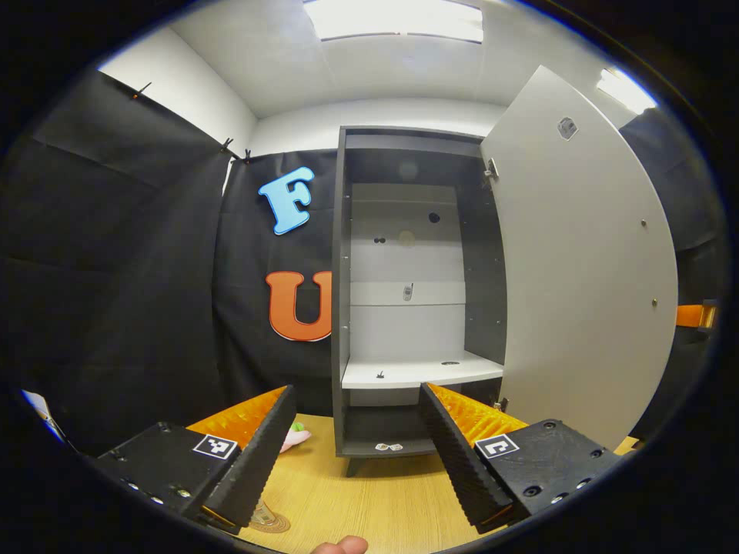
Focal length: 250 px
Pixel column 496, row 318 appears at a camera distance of 49.1 centimetres.
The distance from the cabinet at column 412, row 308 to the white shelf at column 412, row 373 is 26.4 centimetres.
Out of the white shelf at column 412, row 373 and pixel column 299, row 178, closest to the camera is the white shelf at column 412, row 373.
